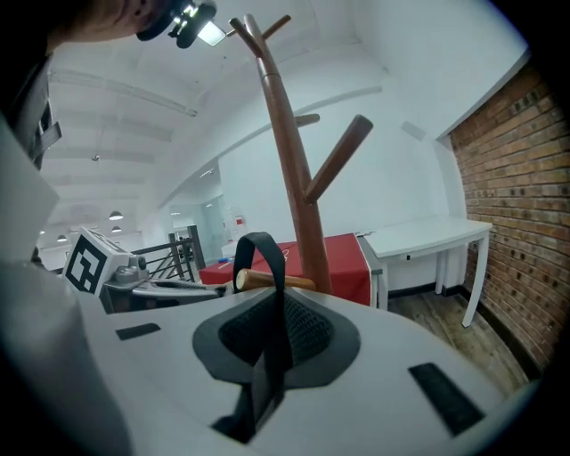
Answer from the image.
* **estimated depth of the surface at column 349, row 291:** 50 centimeters
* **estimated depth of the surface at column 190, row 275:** 227 centimeters
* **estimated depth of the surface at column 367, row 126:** 10 centimeters
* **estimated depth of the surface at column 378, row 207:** 104 centimeters
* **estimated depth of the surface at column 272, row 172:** 143 centimeters
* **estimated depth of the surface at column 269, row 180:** 146 centimeters
